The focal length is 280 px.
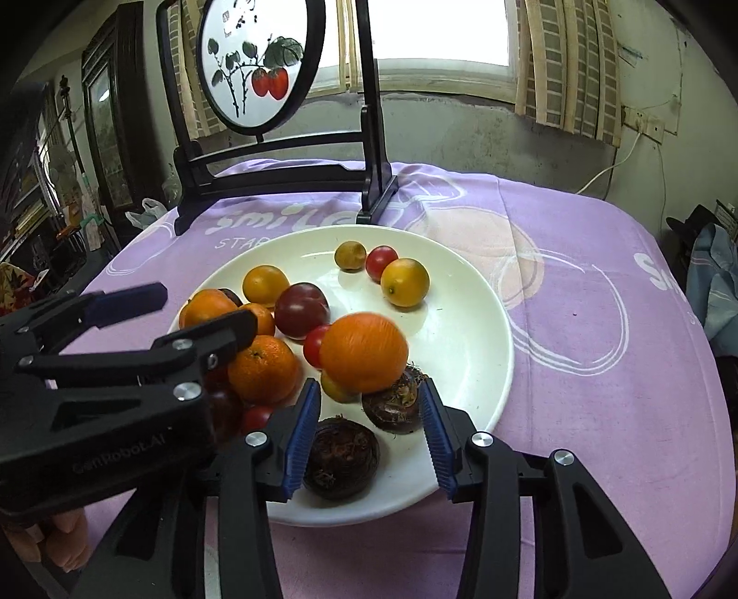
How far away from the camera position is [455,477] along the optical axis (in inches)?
2.52

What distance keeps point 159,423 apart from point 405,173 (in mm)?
461

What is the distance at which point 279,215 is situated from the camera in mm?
366

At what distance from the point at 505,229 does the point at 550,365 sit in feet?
0.56

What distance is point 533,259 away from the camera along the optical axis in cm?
25.1

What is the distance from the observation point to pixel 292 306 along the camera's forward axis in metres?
0.19

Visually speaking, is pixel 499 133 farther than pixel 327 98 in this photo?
No

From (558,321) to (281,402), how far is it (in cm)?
22.0

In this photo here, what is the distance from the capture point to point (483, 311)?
19.4 centimetres

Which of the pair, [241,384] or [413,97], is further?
[413,97]

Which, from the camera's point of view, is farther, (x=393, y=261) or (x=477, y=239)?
(x=477, y=239)

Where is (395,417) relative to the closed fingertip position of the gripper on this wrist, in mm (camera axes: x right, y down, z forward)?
(12, 19, 15)

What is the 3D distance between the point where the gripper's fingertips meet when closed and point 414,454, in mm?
50

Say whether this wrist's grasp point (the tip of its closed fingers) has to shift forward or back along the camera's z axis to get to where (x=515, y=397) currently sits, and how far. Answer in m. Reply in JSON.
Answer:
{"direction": "forward", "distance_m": 0.037}

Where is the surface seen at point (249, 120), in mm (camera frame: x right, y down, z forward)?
(-172, -276, 309)

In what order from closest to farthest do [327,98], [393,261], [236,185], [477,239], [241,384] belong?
[241,384] < [393,261] < [477,239] < [236,185] < [327,98]

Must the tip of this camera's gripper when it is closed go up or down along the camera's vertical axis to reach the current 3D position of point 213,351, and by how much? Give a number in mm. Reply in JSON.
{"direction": "up", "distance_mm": 23}

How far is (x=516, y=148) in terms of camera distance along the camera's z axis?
0.72 meters

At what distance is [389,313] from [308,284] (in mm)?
68

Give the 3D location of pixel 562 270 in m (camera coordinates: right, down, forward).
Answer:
(0.194, -0.044, 0.238)

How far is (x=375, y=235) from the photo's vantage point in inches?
10.42

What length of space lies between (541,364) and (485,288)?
0.07m

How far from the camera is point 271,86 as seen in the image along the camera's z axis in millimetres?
249

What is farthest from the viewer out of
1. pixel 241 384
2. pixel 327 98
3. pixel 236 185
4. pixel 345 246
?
pixel 327 98

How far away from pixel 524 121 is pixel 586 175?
281mm

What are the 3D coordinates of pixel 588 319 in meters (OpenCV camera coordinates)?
(0.191, 0.005, 0.196)

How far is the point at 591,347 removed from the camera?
17.8cm
